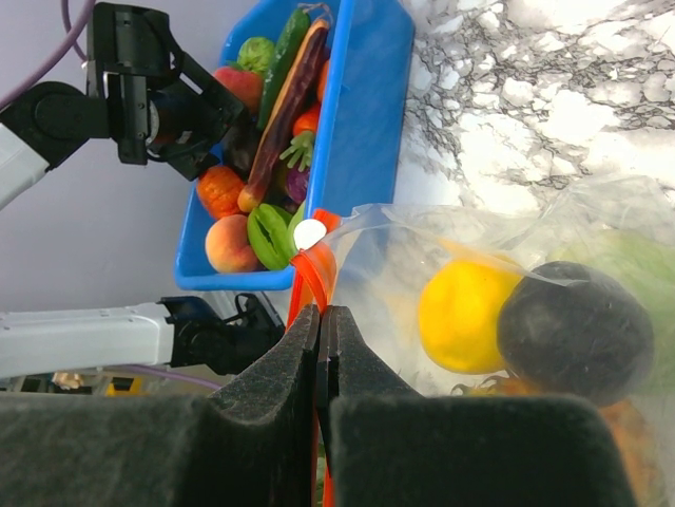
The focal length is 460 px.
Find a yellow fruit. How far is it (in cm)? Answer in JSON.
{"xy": [466, 293], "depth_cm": 24.5}
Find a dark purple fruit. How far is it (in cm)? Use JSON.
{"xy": [575, 333], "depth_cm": 19.8}
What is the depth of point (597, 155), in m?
0.349
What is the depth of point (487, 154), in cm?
42.8
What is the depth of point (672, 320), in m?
0.258
